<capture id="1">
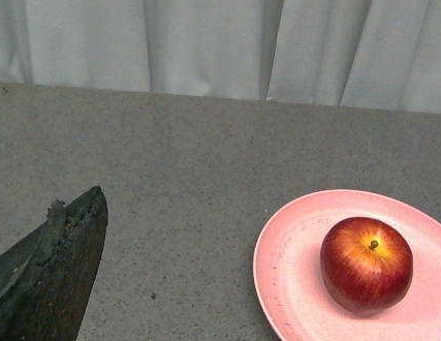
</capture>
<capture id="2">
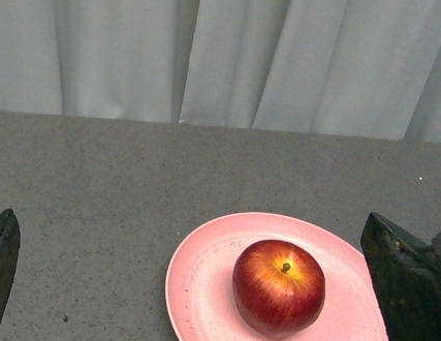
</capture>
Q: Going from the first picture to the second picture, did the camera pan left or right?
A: Right.
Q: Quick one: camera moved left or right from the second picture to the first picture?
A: Left.
